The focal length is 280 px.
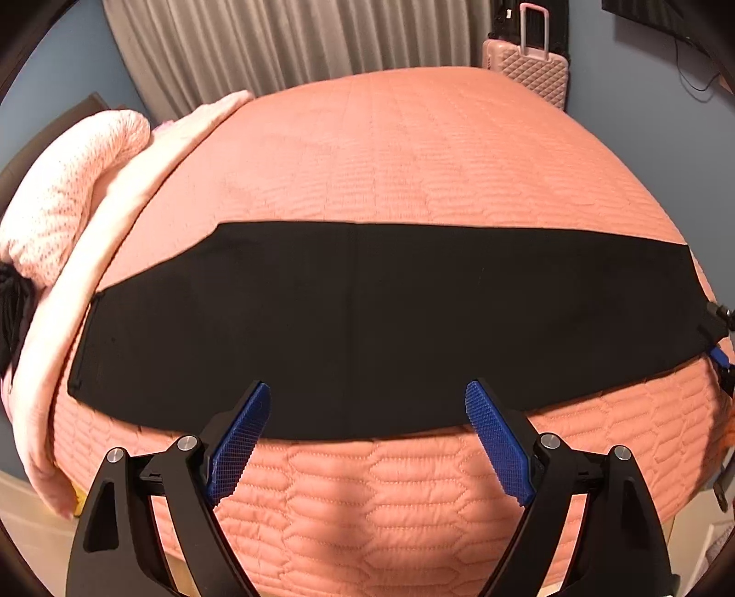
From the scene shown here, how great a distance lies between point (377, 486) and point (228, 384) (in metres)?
0.136

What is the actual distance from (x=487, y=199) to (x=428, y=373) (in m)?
0.233

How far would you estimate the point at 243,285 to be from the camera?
255mm

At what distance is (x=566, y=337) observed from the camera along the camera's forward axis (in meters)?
0.165

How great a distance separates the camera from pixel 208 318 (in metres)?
0.241

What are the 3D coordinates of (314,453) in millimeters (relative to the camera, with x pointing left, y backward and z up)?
(37, -175, -98)

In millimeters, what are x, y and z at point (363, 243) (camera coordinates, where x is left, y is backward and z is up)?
(5, -257, 60)

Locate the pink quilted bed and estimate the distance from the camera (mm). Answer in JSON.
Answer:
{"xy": [414, 161], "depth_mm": 359}

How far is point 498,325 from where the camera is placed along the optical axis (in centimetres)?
18.1

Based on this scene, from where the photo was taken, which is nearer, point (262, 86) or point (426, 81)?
point (426, 81)

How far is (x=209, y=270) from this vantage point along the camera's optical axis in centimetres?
27.8

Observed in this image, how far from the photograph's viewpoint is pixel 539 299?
184 millimetres

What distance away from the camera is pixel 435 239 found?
0.815ft

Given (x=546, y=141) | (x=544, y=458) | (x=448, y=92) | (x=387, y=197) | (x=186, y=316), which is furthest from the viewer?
(x=448, y=92)

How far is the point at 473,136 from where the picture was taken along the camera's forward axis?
0.395m

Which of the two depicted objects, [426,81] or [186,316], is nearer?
[186,316]

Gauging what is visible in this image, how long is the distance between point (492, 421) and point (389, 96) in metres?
0.766

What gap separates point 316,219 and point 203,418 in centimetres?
24.0
